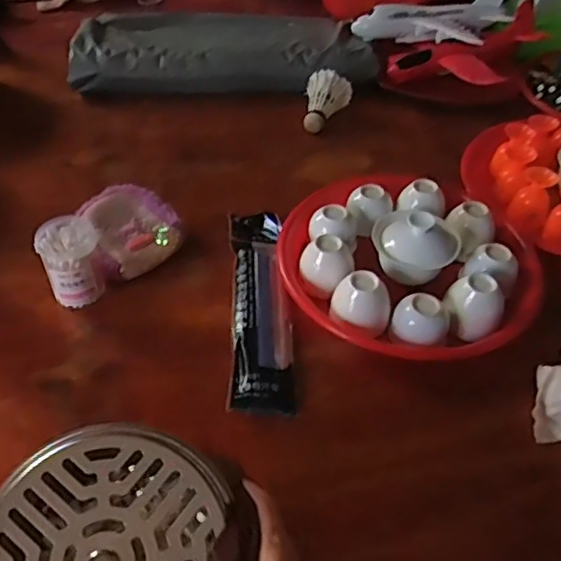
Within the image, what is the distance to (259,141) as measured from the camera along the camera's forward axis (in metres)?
0.798

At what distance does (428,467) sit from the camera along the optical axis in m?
0.507

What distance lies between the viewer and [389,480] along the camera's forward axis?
19.85 inches

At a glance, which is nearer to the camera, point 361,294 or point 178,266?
point 361,294

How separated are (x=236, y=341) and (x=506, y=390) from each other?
9.32 inches

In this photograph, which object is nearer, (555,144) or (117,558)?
(117,558)

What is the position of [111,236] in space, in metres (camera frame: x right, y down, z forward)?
(-0.172, -0.045, 0.626)

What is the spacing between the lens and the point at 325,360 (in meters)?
0.549

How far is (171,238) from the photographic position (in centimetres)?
63.7

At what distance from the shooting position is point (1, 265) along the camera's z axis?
0.628m

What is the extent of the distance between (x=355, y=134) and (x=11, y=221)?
0.440 metres

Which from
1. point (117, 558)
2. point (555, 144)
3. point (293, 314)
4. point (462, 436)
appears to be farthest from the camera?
point (555, 144)

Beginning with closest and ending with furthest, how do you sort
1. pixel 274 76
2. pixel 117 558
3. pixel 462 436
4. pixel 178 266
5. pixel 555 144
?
pixel 117 558 < pixel 462 436 < pixel 178 266 < pixel 555 144 < pixel 274 76

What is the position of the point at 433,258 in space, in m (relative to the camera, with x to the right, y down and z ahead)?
(0.145, -0.021, 0.590)

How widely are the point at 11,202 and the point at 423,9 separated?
636 millimetres

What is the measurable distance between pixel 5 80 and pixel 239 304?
57.1 centimetres

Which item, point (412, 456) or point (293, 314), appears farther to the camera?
point (293, 314)

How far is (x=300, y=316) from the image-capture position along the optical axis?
1.885ft

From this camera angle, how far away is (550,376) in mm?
532

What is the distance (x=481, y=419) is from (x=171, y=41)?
68.9cm

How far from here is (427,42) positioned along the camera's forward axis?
0.876 m

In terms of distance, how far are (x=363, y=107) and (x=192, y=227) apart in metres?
0.316

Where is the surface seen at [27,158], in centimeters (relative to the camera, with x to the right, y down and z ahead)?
(-31.1, -15.0, 75.0)
